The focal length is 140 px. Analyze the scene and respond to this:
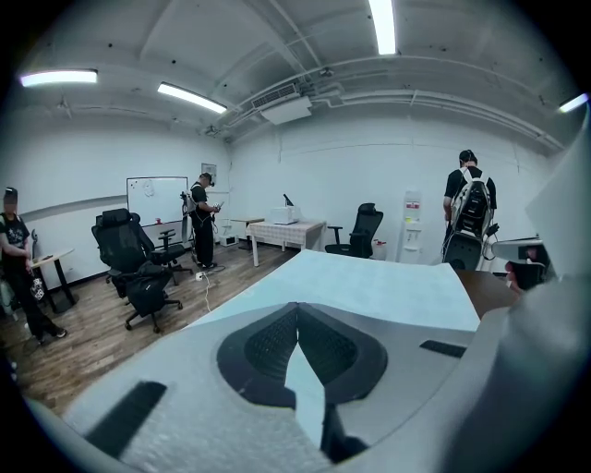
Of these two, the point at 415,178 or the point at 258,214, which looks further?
the point at 258,214

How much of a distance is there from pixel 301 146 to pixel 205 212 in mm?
2259

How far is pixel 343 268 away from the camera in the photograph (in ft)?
2.129

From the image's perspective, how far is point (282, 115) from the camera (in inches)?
86.96

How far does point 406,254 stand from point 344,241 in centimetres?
110.8

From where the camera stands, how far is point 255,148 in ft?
10.441

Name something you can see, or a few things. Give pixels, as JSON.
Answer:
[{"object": "tablecloth", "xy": [306, 393]}]

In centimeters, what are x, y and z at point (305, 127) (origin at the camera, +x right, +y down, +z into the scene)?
(20.6, -223.0, 252.3)

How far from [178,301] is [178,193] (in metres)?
2.185

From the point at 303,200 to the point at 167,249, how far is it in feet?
8.234

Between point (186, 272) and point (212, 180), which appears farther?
point (212, 180)

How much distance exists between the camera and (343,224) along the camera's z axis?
2.548 m

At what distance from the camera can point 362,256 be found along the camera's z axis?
1.612m

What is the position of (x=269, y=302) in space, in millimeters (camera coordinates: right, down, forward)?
(-86, 227, 427)

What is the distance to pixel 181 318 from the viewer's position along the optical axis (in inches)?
41.88

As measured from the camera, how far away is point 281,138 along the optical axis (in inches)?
110.93

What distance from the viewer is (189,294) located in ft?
4.834
